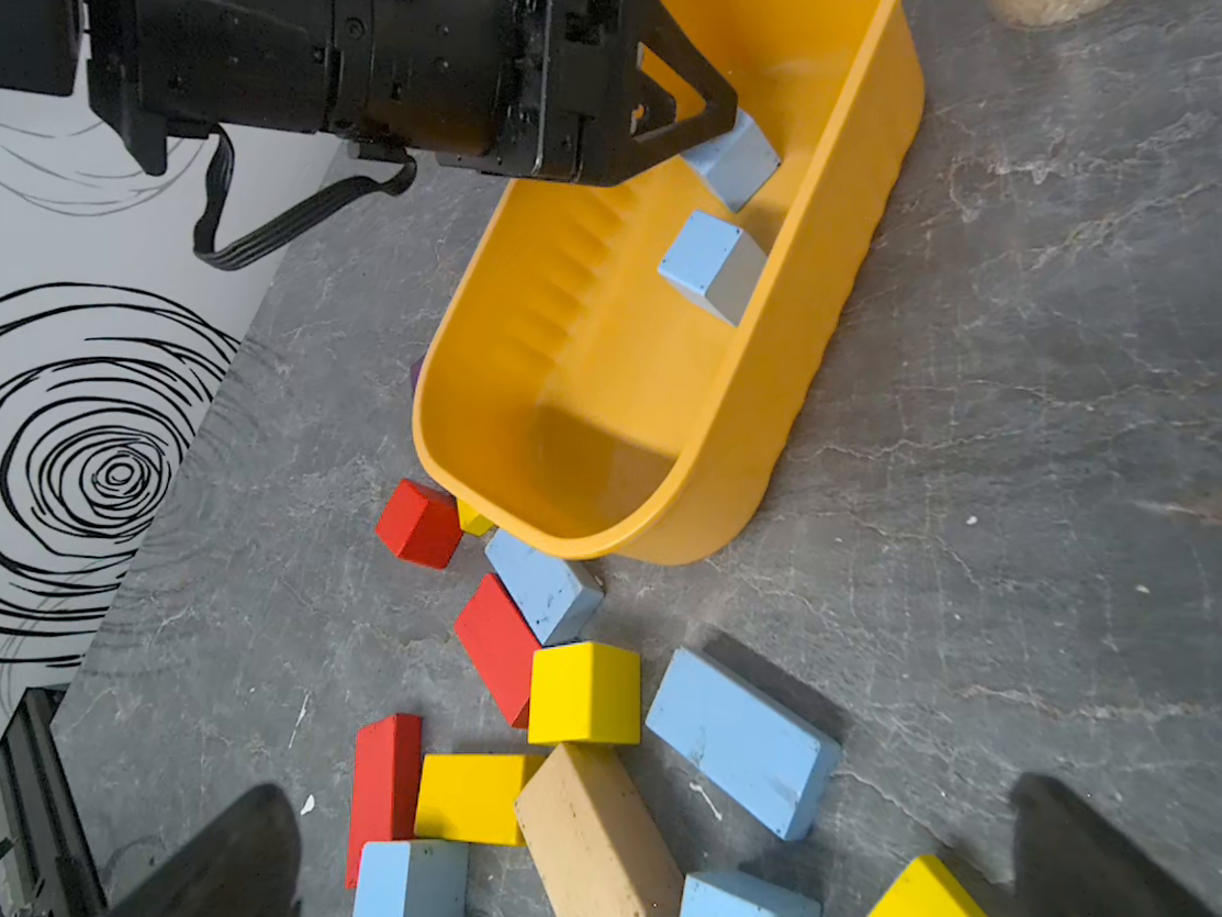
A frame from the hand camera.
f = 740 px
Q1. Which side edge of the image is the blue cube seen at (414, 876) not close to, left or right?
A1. right

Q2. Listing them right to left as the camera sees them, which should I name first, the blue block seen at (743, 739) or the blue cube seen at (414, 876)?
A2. the blue block

